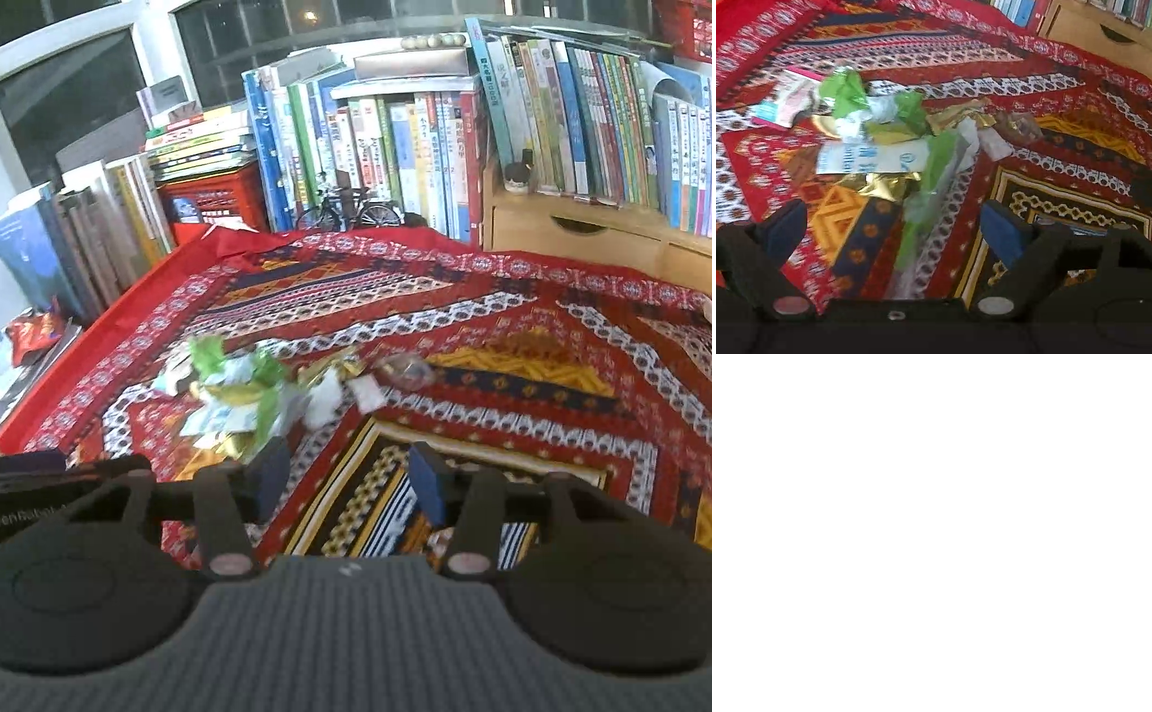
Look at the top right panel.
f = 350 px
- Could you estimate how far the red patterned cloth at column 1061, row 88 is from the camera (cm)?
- 49.5cm
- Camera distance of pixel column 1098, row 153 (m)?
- 0.429m
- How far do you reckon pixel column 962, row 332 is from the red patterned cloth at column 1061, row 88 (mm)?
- 503mm
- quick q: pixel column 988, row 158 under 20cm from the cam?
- no
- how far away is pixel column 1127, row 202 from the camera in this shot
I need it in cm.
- 39.3cm
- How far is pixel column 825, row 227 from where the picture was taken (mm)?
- 299mm
